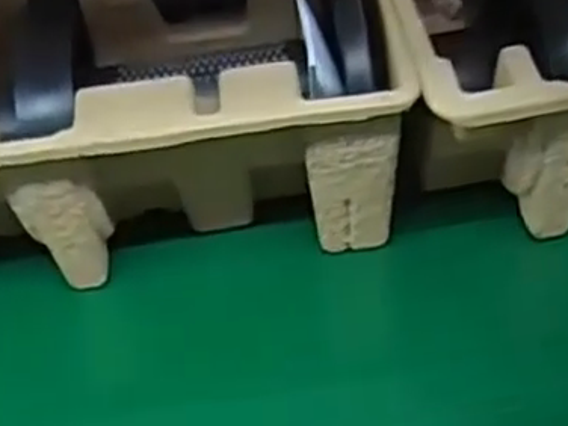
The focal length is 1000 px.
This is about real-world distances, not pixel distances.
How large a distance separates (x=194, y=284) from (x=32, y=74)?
0.139 meters

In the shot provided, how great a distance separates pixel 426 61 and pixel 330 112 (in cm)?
4.4

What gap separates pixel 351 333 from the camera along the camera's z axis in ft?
1.693

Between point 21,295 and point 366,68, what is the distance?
0.213m

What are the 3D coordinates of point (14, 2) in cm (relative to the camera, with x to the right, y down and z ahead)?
(-13.0, -10.1, 48.7)

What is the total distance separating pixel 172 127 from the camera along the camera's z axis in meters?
0.406

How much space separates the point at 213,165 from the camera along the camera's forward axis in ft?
1.566

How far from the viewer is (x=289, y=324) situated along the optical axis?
516 millimetres

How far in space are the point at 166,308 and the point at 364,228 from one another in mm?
113

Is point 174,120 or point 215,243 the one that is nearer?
point 174,120

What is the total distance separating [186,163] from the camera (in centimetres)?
47.8

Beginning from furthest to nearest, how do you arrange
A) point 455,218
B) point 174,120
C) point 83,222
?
1. point 455,218
2. point 83,222
3. point 174,120

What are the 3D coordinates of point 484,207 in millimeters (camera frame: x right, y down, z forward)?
(99, -3, 499)

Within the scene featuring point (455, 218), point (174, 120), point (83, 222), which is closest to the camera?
point (174, 120)

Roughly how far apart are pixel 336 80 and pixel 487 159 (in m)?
0.091

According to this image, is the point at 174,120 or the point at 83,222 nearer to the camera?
the point at 174,120

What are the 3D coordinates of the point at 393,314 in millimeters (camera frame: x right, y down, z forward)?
(56, 52, 514)

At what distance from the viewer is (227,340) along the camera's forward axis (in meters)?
0.516

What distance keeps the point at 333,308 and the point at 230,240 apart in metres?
0.063

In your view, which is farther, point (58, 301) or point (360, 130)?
point (58, 301)

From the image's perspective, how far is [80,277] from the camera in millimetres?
481

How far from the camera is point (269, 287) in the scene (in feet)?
1.689

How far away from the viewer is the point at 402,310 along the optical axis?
51.3cm
